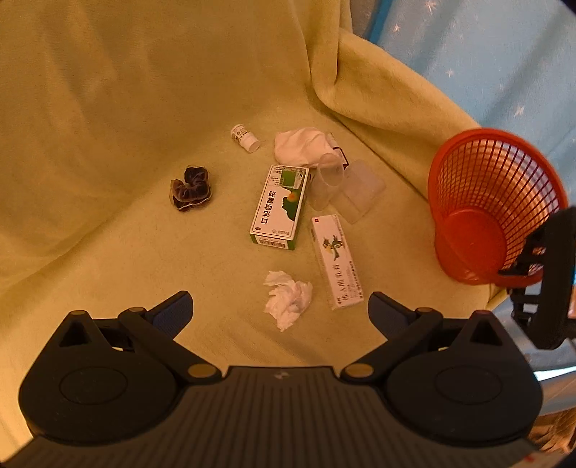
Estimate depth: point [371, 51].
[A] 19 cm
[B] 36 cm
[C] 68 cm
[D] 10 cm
B
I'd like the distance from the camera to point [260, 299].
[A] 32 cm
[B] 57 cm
A
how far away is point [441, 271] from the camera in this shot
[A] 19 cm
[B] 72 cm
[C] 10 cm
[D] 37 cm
D
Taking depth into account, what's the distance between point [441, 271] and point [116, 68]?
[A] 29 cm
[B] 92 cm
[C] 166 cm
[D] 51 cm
D
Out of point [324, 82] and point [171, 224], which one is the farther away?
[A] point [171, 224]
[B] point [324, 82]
B
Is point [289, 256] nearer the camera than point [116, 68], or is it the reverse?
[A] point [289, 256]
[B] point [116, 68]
B
